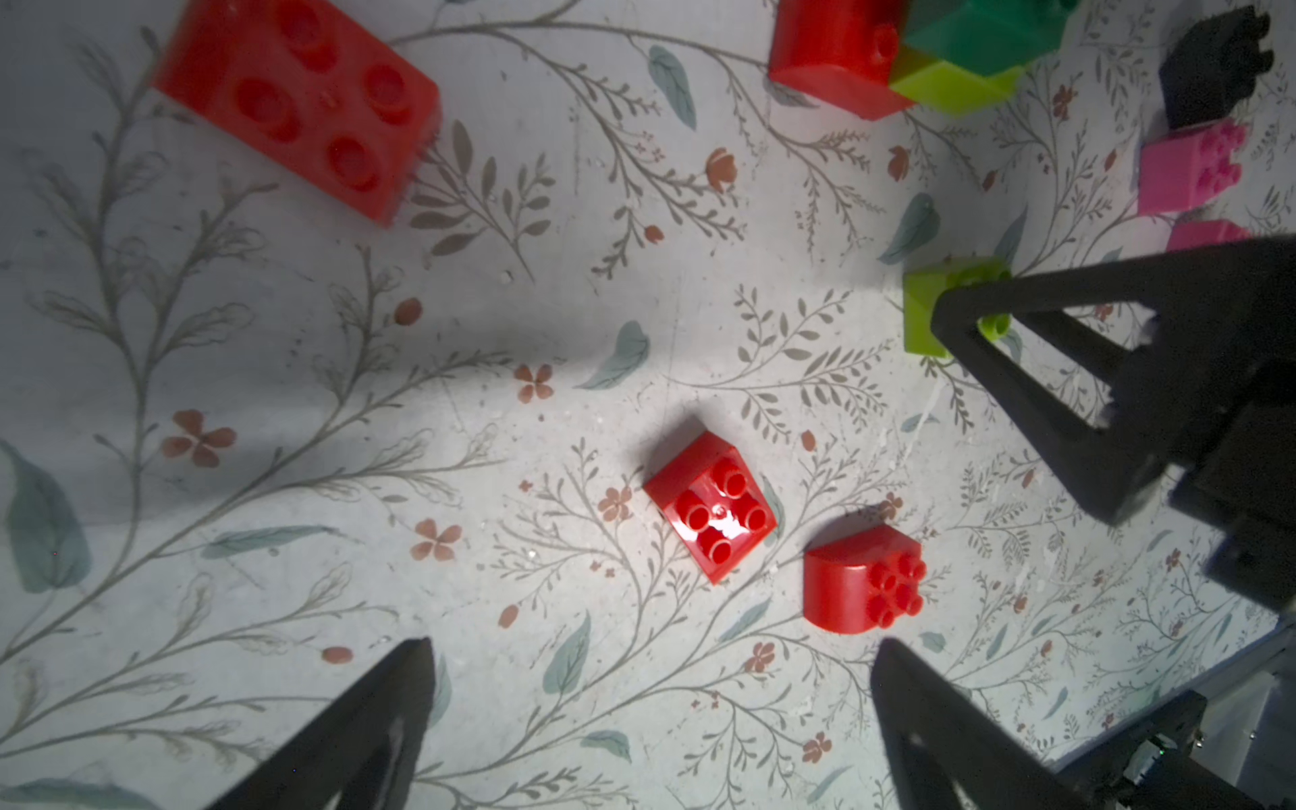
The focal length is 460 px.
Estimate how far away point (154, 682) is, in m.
0.121
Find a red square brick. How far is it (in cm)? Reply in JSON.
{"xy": [711, 516], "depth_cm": 14.8}
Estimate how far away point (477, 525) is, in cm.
14.4
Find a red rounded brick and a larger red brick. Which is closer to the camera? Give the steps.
Red rounded brick: at (858, 582), depth ≈ 18.9 cm
Larger red brick: at (302, 104), depth ≈ 9.2 cm
Comparison: 9.2 < 18.9
Answer: larger red brick
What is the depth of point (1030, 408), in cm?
14.6
